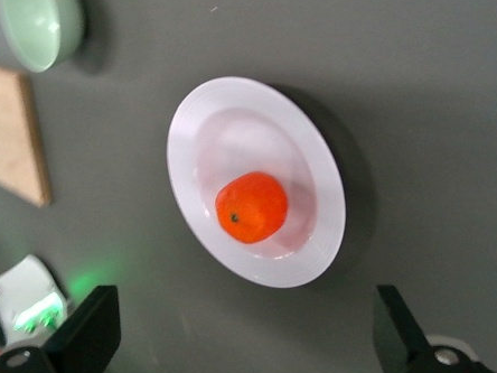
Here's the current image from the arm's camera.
How wide is the orange, so I know how far to open the claw? Answer in a sentence. Answer: The orange measures 6.9 centimeters across.
